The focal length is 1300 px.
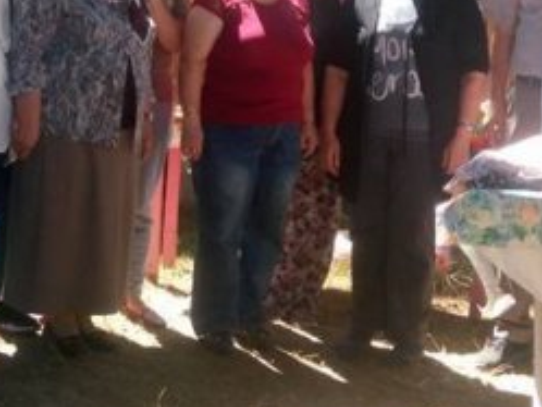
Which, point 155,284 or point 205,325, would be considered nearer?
point 205,325

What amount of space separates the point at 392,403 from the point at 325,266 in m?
0.82

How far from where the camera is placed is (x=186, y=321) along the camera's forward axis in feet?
17.9

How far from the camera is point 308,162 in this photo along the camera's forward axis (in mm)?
5161

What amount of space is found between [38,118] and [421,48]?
4.68 feet

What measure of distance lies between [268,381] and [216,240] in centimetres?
54

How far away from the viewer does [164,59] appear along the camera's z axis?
186 inches

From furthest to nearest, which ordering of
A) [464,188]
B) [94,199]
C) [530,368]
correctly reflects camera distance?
[530,368]
[94,199]
[464,188]

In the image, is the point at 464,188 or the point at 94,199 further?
the point at 94,199

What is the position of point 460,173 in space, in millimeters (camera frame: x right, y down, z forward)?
(518, -87, 3682)

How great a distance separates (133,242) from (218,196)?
2.02 feet

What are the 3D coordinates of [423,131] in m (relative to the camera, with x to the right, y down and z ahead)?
(0.55, -0.26, 4.79)

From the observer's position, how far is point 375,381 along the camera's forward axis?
492 cm

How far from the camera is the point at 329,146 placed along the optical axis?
4993 millimetres

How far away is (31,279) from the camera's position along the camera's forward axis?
4.46 m

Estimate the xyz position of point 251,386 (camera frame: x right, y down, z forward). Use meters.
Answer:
(-0.07, 0.65, 4.71)

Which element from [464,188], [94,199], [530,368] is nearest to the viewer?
[464,188]

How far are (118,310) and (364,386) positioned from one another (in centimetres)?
95

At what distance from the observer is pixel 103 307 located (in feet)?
15.0

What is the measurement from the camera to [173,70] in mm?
4763

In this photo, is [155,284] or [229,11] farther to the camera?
[155,284]

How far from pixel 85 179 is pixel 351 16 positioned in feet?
4.08

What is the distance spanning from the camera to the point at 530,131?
200 inches
